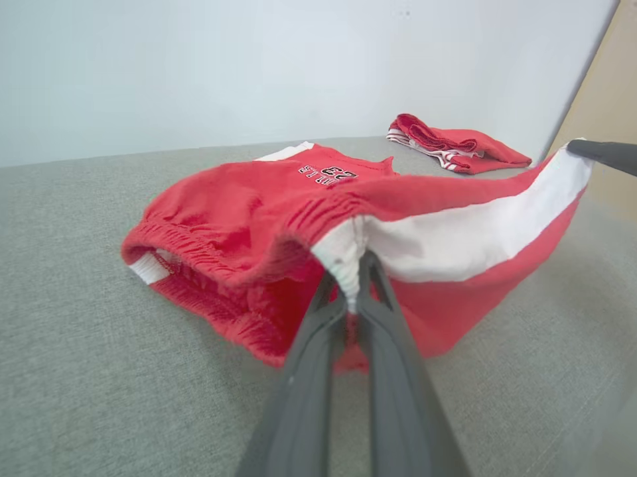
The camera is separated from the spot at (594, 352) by 23.3 centimeters.
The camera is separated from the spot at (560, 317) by 25.6 centimeters.
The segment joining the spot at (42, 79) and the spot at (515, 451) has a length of 67.2 centimeters.
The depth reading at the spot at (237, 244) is 20.7 centimeters.
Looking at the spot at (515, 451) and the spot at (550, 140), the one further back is the spot at (550, 140).
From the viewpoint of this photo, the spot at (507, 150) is 53.4 centimeters away.
